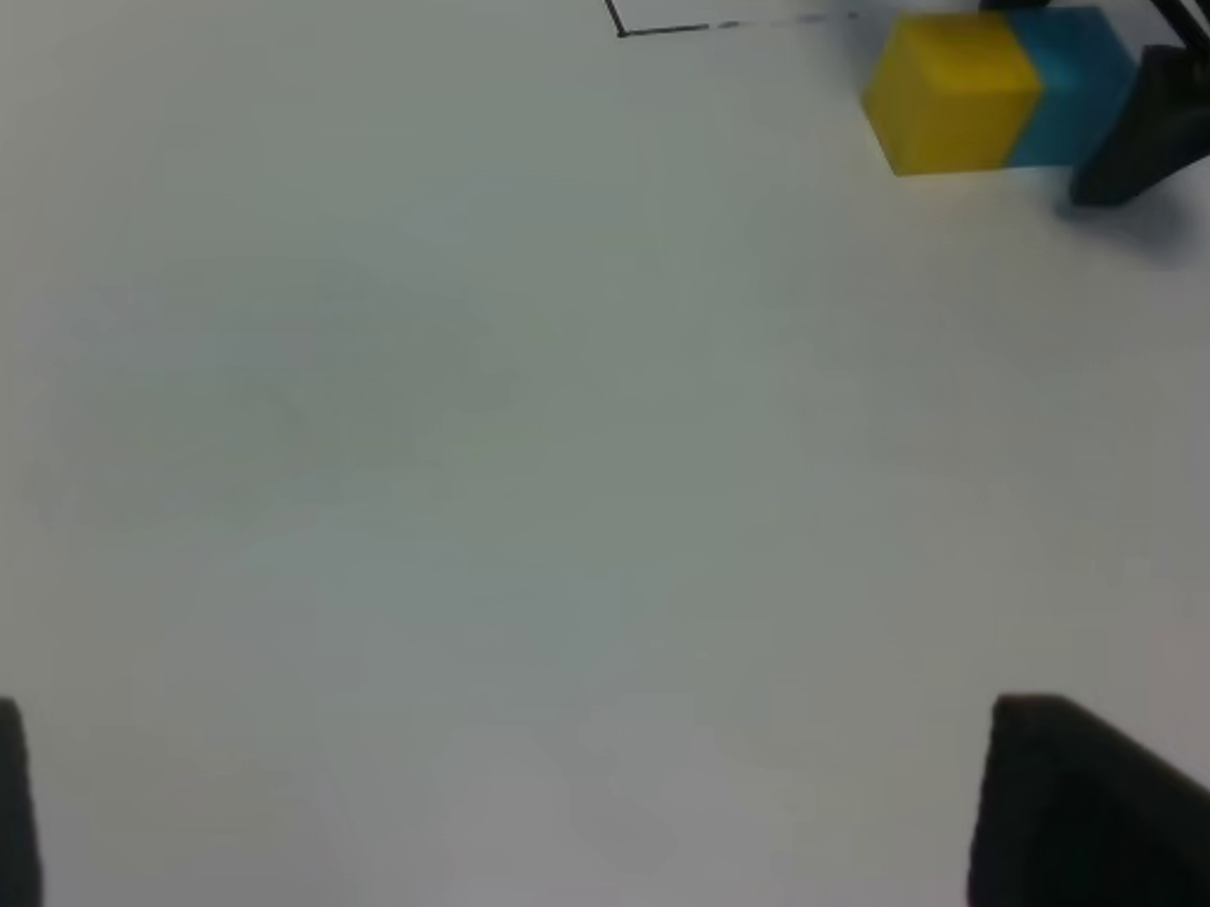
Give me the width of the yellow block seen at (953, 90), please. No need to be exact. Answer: Approx. 6cm
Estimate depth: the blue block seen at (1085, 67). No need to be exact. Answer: Approx. 49cm
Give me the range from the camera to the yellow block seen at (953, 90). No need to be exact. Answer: Approx. 48cm
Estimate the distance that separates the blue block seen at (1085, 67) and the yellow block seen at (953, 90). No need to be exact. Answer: Approx. 5cm
